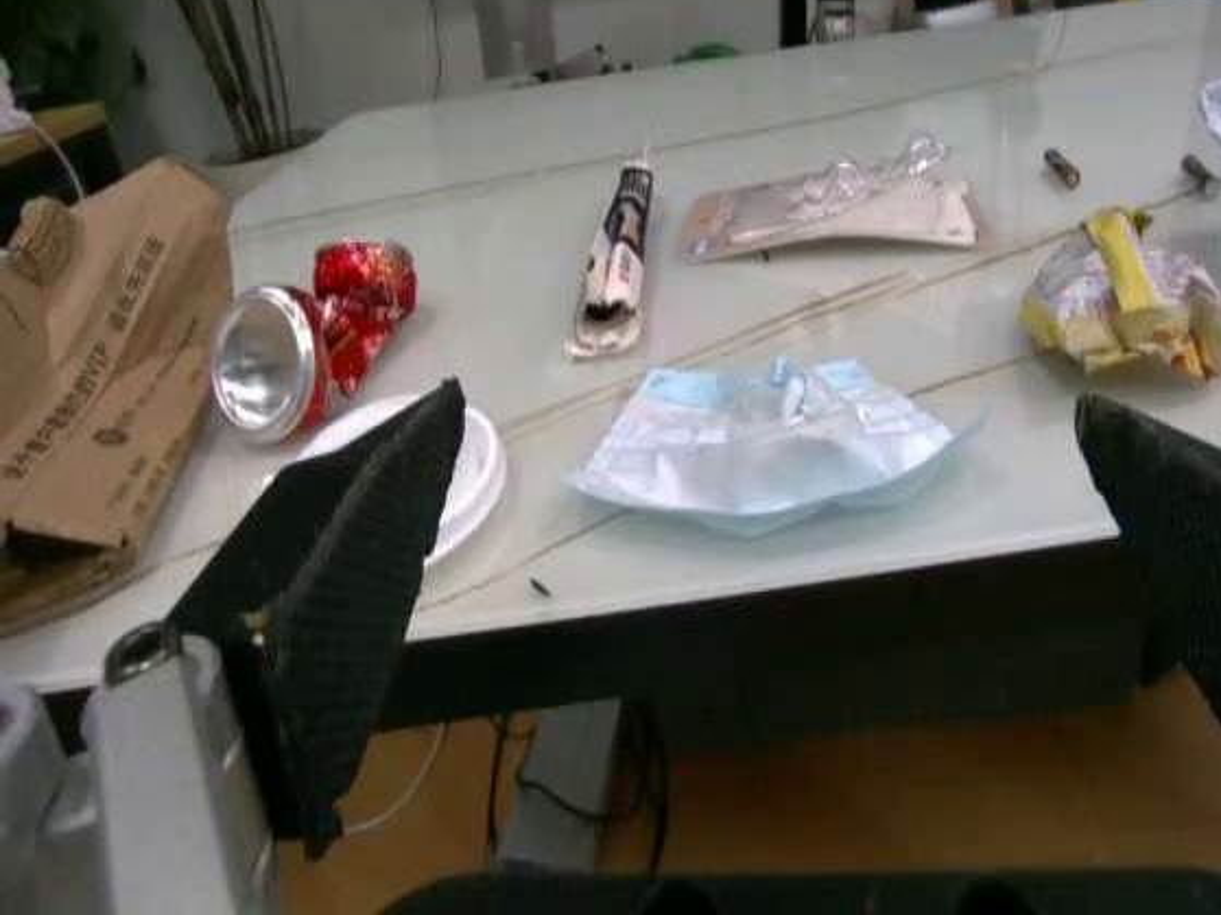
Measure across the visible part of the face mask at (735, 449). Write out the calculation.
Real size ≈ 14.3 cm
Edge pixels: (591, 460), (951, 434)
Apparent size = sqrt((951 - 591)^2 + (460 - 434)^2) = 361 px
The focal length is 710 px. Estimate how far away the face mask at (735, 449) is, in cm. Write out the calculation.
Depth = focal length * real size / apparent size = 710 * 14.3 / 361 = 28.1 cm
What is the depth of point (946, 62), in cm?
78.3
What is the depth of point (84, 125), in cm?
142.9
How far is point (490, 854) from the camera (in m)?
1.057
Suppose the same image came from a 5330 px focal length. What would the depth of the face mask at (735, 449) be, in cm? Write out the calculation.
Depth = focal length * real size / apparent size = 5330 * 14.3 / 361 = 211.1 cm
